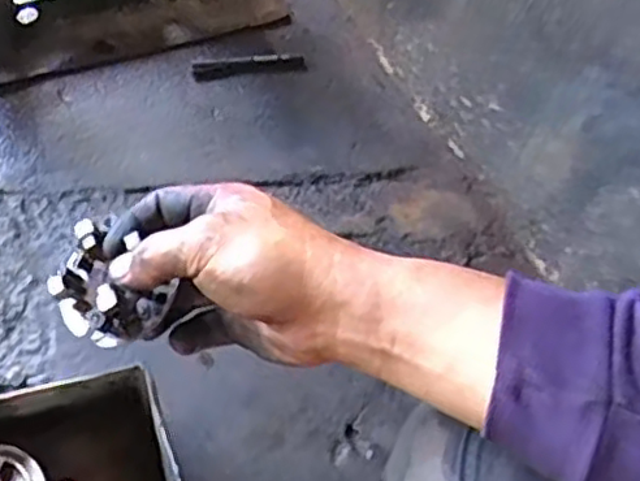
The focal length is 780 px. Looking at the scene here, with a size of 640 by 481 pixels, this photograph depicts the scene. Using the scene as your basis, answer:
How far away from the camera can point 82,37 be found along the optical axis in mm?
849

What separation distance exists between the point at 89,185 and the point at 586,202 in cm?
47.1

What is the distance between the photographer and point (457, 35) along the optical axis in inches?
31.36

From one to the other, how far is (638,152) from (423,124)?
0.273 metres

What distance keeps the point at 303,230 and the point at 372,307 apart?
49 millimetres

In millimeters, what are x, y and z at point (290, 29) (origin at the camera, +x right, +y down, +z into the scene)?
(-37, -259, 934)

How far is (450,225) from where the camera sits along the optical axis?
2.743 ft

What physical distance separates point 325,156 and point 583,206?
10.07 inches

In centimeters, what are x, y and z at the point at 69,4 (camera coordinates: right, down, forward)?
(-28.6, -26.9, 84.0)

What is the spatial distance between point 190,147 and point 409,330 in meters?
0.507

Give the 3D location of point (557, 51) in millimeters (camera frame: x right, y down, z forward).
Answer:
(204, -167, 694)

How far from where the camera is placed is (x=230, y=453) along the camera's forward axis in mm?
676

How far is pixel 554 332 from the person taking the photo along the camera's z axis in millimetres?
344

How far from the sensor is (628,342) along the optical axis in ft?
1.122

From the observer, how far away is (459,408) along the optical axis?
368 mm

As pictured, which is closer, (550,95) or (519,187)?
(550,95)

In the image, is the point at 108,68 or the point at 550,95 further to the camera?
the point at 108,68

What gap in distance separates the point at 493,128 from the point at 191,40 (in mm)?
354

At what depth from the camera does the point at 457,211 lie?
842mm

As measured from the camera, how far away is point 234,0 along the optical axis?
89.8cm
